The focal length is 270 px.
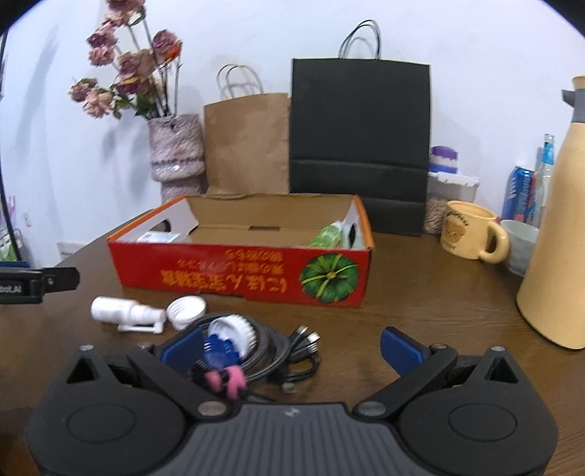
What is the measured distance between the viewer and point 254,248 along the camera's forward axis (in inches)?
10.53

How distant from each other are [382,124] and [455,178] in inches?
6.49

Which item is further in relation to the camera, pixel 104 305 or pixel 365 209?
pixel 365 209

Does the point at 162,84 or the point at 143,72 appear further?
the point at 162,84

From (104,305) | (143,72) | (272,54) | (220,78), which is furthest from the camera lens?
(220,78)

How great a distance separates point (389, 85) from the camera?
37.1 centimetres

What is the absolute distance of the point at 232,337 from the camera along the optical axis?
0.212 m

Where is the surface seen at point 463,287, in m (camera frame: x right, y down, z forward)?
(0.230, 0.031, 0.317)

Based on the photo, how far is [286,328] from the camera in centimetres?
26.3

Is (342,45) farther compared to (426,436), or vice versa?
(342,45)

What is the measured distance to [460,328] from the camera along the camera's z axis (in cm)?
24.6

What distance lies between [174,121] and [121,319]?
0.432m

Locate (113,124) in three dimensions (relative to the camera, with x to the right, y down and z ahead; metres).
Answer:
(-0.563, -0.436, 0.625)

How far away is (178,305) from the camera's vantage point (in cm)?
26.9

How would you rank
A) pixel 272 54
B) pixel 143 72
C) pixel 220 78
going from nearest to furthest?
1. pixel 143 72
2. pixel 272 54
3. pixel 220 78

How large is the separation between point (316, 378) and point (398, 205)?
0.365 metres

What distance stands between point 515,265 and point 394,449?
0.449 metres

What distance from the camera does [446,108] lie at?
44.6 cm

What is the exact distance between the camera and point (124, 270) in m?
0.314

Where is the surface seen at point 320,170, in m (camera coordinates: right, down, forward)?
(0.048, -0.170, 0.470)

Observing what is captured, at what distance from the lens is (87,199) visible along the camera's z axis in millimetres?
782

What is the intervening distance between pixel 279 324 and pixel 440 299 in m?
0.196

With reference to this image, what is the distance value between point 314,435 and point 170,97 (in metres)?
0.766
